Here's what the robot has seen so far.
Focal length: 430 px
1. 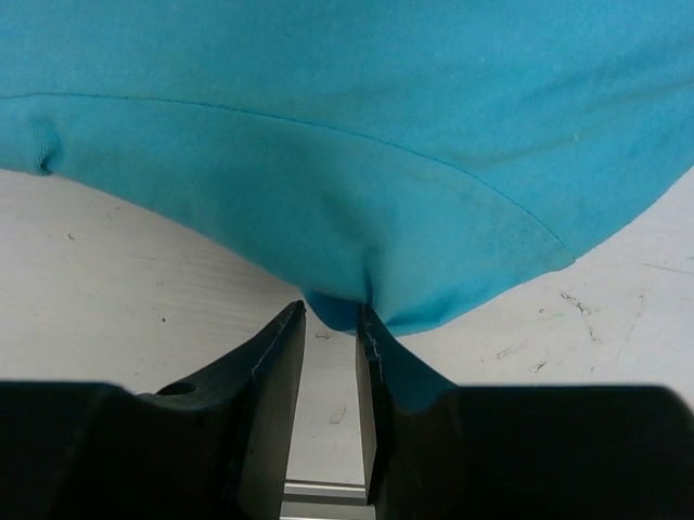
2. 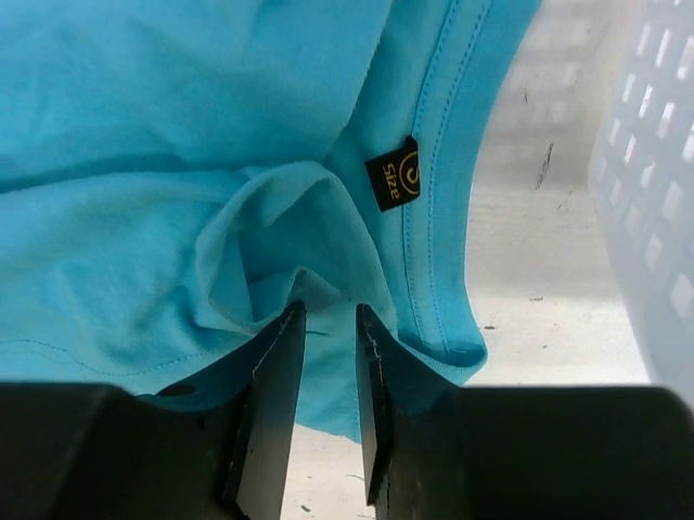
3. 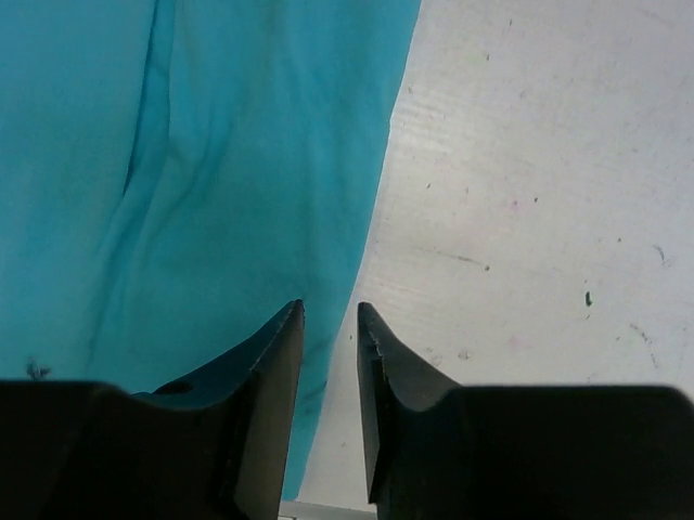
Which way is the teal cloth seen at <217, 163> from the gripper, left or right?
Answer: Left.
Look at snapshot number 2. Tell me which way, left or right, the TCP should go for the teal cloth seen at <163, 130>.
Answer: Left.
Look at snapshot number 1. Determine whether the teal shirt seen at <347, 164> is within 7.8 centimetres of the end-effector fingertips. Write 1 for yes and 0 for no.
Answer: 1
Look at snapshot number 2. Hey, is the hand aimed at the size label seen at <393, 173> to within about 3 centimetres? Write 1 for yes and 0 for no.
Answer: 0
